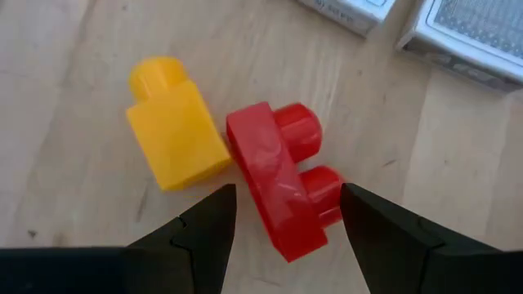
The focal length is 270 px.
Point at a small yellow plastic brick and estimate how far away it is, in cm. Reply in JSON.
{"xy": [174, 130], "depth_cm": 10.7}
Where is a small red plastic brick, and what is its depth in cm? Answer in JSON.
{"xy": [281, 180], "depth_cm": 10.5}
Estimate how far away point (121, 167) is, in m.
0.14
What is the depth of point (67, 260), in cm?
3.5
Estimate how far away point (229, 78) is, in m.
0.14
